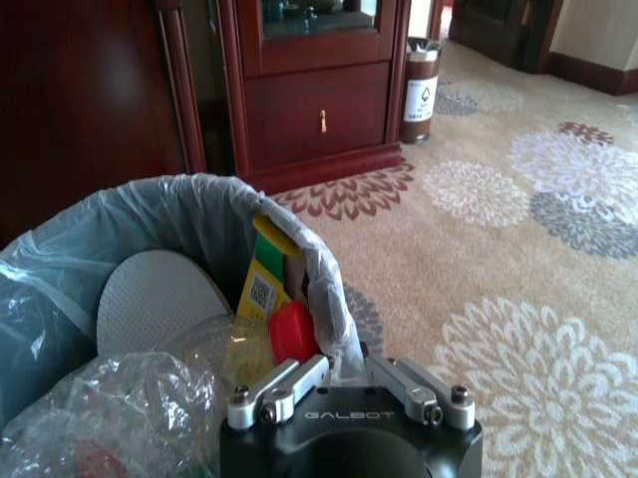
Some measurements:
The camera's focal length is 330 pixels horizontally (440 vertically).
Q: From pixel (432, 138), how far is pixel (288, 36)? Report lengths in cm.
A: about 72.4 centimetres
Q: Give the depth of pixel (432, 138) relative to the camera. Report lengths in cm.
A: about 135.0 centimetres
Q: How far is pixel (493, 314) located from pixel (517, 202)? Report lengths in cm.
A: about 44.7 centimetres
Q: What's the depth of pixel (524, 142) in this frame? Report lengths in cm.
A: about 133.7 centimetres
Q: i need the depth for pixel (493, 314)
Report lengths in cm.
A: about 72.5 centimetres
Q: Could you check which is nearer to the camera, pixel (288, 36) or pixel (43, 125)?
A: pixel (43, 125)
Q: Pixel (517, 202) is it farther from camera than pixel (600, 455)?
A: yes
